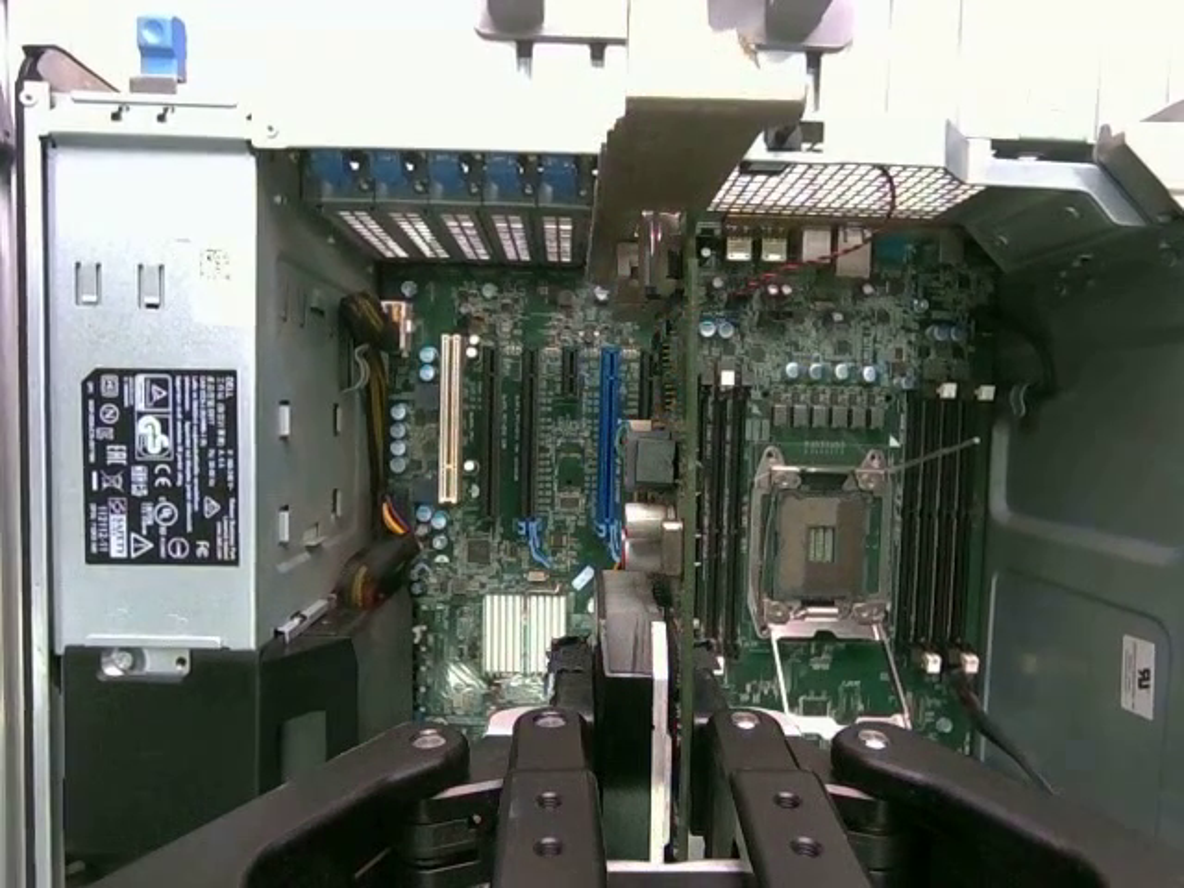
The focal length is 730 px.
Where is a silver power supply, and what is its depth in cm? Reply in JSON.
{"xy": [158, 463], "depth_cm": 23.6}
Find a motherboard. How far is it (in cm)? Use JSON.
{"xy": [537, 463], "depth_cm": 38.4}
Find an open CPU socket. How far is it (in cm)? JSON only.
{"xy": [814, 546], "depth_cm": 38.9}
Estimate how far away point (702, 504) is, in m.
0.386
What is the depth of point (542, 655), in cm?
38.2
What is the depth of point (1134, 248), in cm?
27.7
